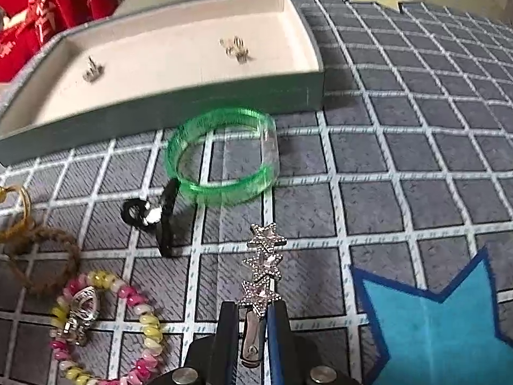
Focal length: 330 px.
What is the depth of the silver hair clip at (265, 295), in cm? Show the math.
Actual size ~ 1.5 cm
Edge pixels: (244, 293), (281, 297)
Apparent size = sqrt((281 - 244)**2 + (297 - 293)**2) = 37 px
Depth = focal length * actual size / apparent size = 330 * 1.5 / 37 = 13.4 cm
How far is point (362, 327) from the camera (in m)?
0.14
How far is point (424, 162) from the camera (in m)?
0.19
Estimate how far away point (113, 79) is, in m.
0.28
